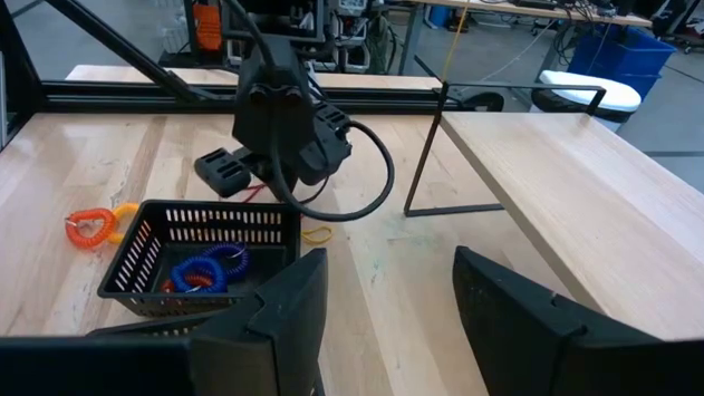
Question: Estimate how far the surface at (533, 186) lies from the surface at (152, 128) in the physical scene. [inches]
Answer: 20.8 in.

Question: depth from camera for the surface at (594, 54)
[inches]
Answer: 99.8 in.

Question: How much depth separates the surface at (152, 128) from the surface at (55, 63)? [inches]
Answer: 65.4 in.

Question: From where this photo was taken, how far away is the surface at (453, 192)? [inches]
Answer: 20.5 in.

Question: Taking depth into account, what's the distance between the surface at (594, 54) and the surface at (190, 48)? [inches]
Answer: 109.4 in.

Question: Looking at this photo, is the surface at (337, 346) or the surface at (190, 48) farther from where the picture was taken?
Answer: The surface at (190, 48).

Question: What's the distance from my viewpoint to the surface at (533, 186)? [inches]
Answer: 11.6 in.

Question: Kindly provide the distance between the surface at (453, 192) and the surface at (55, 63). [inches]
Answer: 107.0 in.

